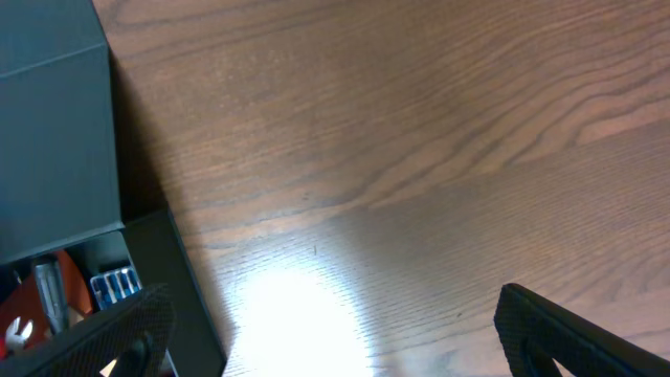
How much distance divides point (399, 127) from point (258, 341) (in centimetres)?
27.2

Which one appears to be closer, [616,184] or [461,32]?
[461,32]

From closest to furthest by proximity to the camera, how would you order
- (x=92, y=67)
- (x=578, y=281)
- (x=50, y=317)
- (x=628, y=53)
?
(x=50, y=317), (x=92, y=67), (x=628, y=53), (x=578, y=281)

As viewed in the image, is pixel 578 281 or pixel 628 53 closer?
pixel 628 53

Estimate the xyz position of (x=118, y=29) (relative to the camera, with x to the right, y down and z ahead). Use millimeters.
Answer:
(-202, -149, 318)

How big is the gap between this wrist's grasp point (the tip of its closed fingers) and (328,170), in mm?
253

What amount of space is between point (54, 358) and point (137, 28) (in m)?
0.342

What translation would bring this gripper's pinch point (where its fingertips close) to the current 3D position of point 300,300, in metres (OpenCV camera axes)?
(-0.033, 0.085, 0.266)

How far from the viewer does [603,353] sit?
6.1cm

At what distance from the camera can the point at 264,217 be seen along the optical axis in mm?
347

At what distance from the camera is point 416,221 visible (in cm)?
35.2

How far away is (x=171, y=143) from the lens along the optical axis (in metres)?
0.335

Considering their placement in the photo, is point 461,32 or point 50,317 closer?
point 50,317

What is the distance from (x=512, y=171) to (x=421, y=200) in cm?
9.8

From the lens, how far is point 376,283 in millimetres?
361

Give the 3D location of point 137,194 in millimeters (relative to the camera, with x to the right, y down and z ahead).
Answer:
(-196, 7, 340)

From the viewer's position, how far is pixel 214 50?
323 millimetres

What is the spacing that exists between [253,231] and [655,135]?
1.395ft

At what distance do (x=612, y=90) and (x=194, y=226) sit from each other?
1.463ft

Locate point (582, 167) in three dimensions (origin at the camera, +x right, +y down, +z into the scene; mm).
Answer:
(260, -21, 349)

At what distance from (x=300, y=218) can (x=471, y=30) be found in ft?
0.817

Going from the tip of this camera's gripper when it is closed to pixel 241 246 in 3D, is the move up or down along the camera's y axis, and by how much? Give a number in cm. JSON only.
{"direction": "down", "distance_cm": 2.7}

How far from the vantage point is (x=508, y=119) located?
1.116 ft

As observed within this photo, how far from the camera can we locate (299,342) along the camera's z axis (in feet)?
1.207

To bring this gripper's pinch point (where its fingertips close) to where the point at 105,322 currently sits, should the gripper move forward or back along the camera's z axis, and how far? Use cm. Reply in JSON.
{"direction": "back", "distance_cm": 2.2}

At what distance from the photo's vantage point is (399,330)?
369 millimetres

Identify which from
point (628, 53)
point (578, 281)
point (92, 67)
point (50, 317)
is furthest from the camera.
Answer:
point (578, 281)
